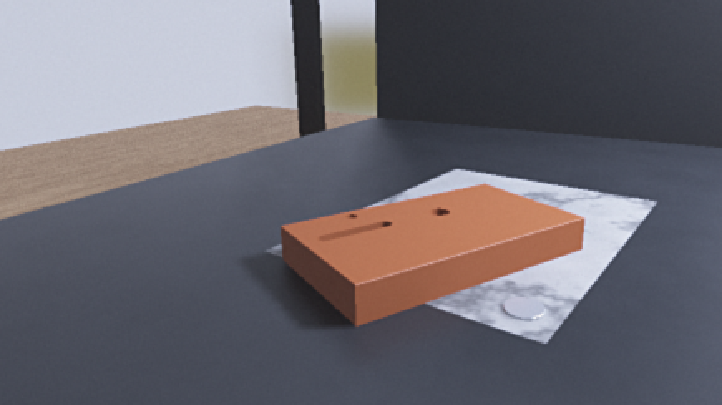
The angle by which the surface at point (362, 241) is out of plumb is 86°.
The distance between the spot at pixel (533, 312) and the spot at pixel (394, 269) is 8 centimetres.
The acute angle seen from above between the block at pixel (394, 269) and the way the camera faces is 61°.
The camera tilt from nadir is 72°.
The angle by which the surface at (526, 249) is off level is 90°.
